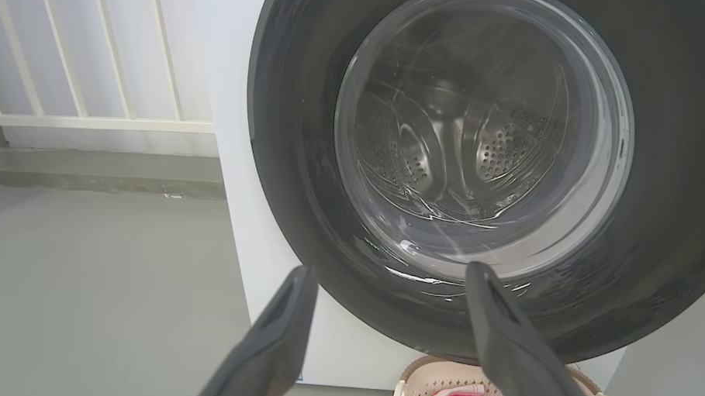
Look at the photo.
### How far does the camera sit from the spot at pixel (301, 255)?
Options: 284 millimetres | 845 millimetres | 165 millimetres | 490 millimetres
490 millimetres

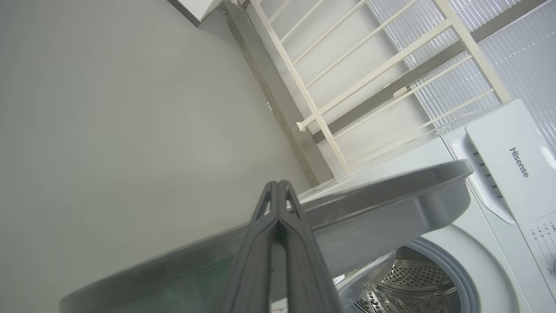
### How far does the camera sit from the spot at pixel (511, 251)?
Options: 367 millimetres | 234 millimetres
367 millimetres

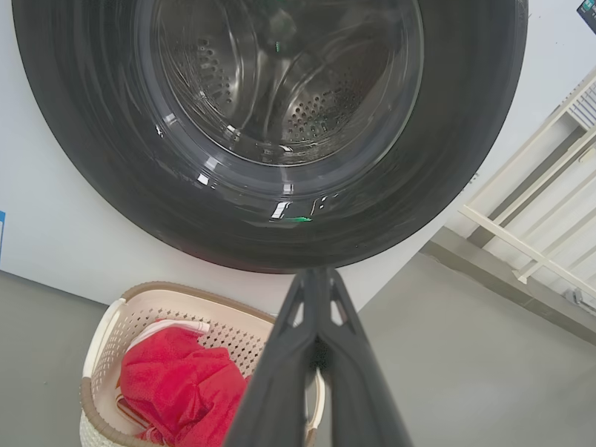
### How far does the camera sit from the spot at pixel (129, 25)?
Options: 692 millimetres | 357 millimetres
357 millimetres

